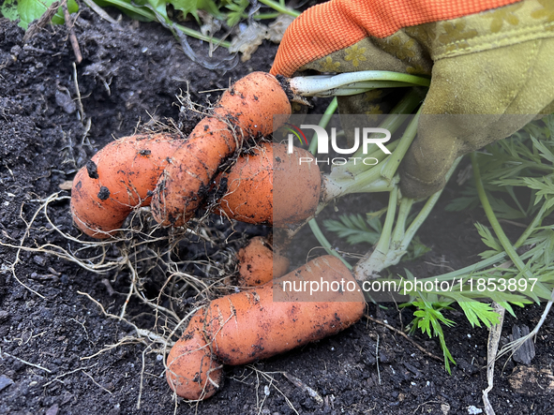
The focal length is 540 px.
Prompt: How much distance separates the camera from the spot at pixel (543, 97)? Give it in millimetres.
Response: 241

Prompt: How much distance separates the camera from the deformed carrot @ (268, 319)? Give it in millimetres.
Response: 277

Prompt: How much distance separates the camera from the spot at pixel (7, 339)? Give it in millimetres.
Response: 265

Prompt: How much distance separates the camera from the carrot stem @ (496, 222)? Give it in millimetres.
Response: 304

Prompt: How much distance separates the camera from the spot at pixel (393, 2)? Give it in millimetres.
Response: 242

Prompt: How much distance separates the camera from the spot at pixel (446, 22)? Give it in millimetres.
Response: 235

